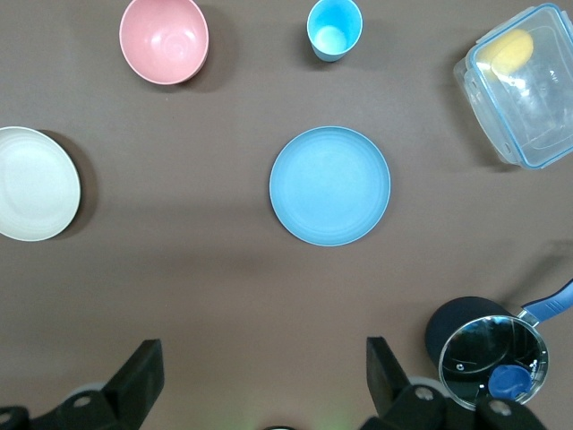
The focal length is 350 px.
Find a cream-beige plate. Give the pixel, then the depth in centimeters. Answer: column 31, row 184, 60.3 centimetres
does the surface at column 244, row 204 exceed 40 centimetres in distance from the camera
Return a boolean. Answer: true
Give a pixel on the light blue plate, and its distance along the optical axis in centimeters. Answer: column 329, row 186, 59.5 centimetres
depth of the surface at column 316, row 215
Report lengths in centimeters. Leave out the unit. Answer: 60.3
